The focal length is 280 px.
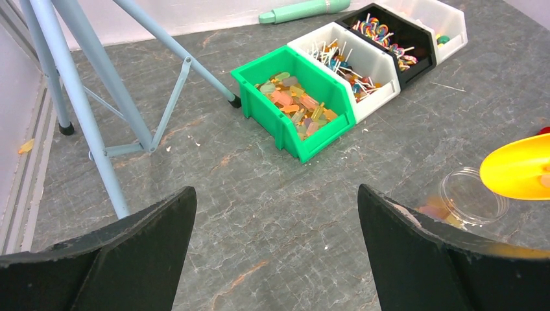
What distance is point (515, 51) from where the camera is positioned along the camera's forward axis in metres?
0.628

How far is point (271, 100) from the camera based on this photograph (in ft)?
1.580

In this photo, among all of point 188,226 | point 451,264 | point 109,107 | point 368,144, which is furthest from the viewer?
point 368,144

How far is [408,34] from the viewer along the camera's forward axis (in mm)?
552

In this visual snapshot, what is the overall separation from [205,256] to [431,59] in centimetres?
53.2

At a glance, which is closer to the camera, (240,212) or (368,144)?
(240,212)

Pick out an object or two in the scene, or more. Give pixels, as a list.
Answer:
- jar (472, 195)

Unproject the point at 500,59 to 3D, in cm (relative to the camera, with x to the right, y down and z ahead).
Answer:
(48.6, -21.3, 61.0)

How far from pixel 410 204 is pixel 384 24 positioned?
0.381 m

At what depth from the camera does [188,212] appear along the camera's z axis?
0.134 metres

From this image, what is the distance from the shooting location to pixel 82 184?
0.414 meters

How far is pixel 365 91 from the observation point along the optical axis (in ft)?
1.692

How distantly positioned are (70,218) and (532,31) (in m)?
1.027

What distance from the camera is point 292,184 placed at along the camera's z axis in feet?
1.386

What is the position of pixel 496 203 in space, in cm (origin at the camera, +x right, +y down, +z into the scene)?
(31.6, 6.8, 40.4)

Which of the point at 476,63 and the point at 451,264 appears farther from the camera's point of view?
the point at 476,63

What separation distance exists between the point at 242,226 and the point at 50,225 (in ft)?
0.859

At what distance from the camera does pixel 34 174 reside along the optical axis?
43.0cm
